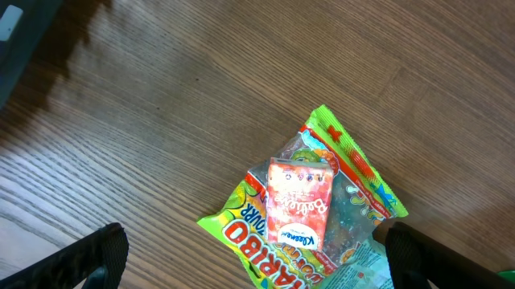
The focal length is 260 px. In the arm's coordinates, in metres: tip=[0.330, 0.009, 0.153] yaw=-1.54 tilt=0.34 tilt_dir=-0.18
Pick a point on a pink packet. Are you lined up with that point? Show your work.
Pink packet: pixel (299, 179)
Going straight down, the gripper lands at: (245, 157)
Error right in the image ~ 0.042 m
Error up in the image ~ -0.007 m
Image right, in the arm's axes = (cos(yaw), sin(yaw)) = (cos(-1.54), sin(-1.54)) = (0.031, -1.000)
Image up, in the arm's axes = (-sin(yaw), cos(yaw)) = (1.000, 0.031)
Move = error right * image right + error up * image up = 0.042 * (0.031, -1.000) + (-0.007) * (1.000, 0.031) = (-0.006, -0.042) m
Target = tip + move = (0.330, 0.009) + (-0.006, -0.042) = (0.324, -0.033) m
Distance to move = sqrt((-0.006)**2 + (-0.042)**2) = 0.042 m
Lined up (within 0.02 m)? 0.042 >= 0.02, so no
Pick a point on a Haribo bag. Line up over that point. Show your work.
Haribo bag: pixel (285, 266)
Going straight down, the gripper lands at: (245, 157)
Error right in the image ~ 0.038 m
Error up in the image ~ -0.100 m
Image right, in the arm's axes = (cos(yaw), sin(yaw)) = (cos(-1.54), sin(-1.54)) = (0.031, -1.000)
Image up, in the arm's axes = (-sin(yaw), cos(yaw)) = (1.000, 0.031)
Move = error right * image right + error up * image up = 0.038 * (0.031, -1.000) + (-0.100) * (1.000, 0.031) = (-0.099, -0.041) m
Target = tip + move = (0.330, 0.009) + (-0.099, -0.041) = (0.231, -0.032) m
Distance to move = sqrt((-0.099)**2 + (-0.041)**2) = 0.107 m
Already lined up (within 0.02 m)? 0.107 >= 0.02, so no
